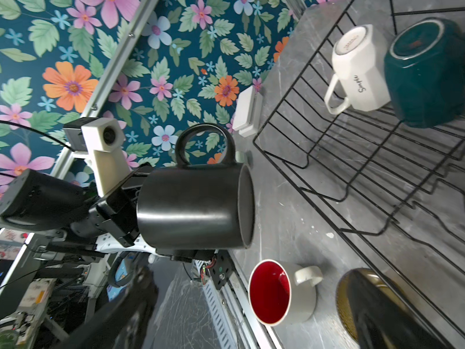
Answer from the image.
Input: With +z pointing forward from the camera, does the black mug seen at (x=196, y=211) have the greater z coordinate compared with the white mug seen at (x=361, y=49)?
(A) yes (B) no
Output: B
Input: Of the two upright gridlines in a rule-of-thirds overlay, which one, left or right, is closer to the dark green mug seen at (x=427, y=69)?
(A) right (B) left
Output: A
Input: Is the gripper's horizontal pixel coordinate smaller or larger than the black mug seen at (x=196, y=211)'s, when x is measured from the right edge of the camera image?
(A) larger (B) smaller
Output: B
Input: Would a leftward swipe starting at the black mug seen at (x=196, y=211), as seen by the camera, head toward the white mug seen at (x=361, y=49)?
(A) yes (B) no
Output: B
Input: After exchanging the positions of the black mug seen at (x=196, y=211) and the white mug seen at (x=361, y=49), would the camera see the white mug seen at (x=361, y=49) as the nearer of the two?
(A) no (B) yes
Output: B
